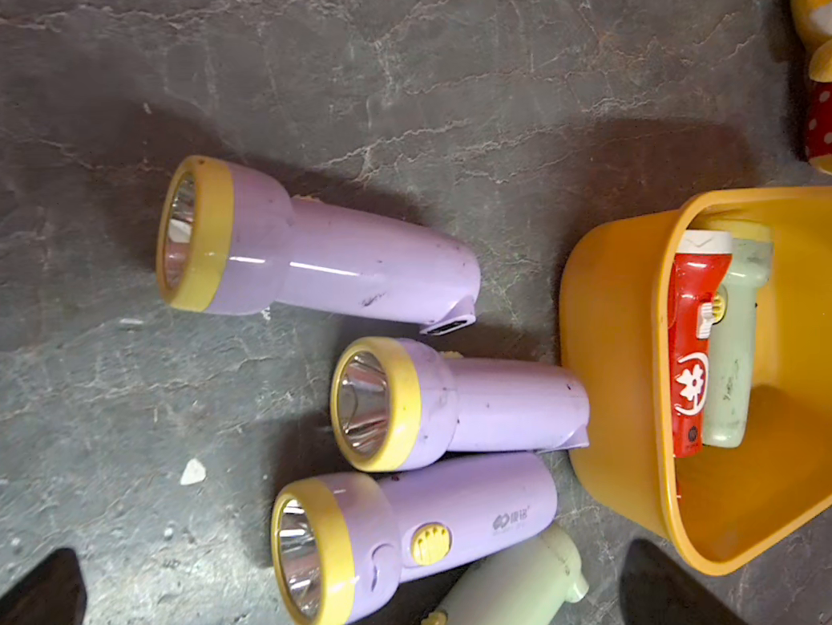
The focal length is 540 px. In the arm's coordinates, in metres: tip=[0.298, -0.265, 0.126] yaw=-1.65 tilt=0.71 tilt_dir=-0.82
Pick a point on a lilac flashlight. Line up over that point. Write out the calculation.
Lilac flashlight: at (366, 534)
Spot straight below the gripper: (193, 427)
Error right in the image ≈ 0.048 m
Error up in the image ≈ -0.030 m
Image right, in the arm's axes = (cos(yaw), sin(yaw)) = (cos(-1.65), sin(-1.65)) = (-0.079, -0.997)
Image up, in the arm's axes = (-sin(yaw), cos(yaw)) = (0.997, -0.079)
Move = error right × image right + error up × image up = 0.048 × (-0.079, -0.997) + (-0.030) × (0.997, -0.079) = (-0.034, -0.045) m
Goal = tip + move = (0.298, -0.265) + (-0.034, -0.045) = (0.264, -0.310) m
Distance to move = √((-0.034)² + (-0.045)²) = 0.056 m
Lined up already (within 0.02 m)? 0.056 ≥ 0.02, so no
